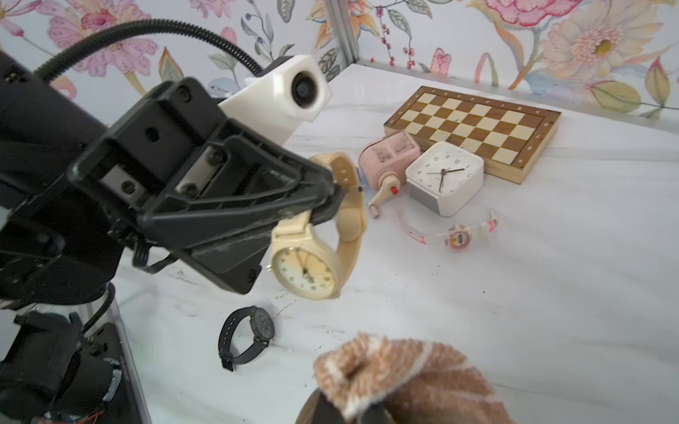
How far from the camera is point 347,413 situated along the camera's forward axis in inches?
2.85

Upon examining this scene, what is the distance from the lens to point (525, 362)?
29.3 centimetres

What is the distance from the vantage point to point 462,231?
0.369 metres

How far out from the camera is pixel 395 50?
73.5cm

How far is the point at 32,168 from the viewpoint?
158mm

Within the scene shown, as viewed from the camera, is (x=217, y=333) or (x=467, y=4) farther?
(x=467, y=4)

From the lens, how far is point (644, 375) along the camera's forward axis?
0.853 feet

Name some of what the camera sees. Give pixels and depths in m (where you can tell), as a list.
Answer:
- striped brown cloth (428, 390)
- marble tabletop (577, 281): 0.321 m

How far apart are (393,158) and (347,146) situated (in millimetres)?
161

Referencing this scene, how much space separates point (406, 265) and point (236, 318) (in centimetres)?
24.0

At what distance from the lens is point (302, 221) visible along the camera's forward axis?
116mm

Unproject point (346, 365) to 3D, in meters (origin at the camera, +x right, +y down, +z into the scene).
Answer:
(0.002, 0.039, 0.082)

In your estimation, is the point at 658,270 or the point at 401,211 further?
the point at 401,211

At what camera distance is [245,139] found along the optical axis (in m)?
0.142

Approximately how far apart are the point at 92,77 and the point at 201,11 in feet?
0.753

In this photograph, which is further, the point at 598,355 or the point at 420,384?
the point at 598,355

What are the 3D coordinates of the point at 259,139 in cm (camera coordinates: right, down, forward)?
(-3.7, -3.2, 14.2)

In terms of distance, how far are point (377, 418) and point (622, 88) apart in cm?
60.2
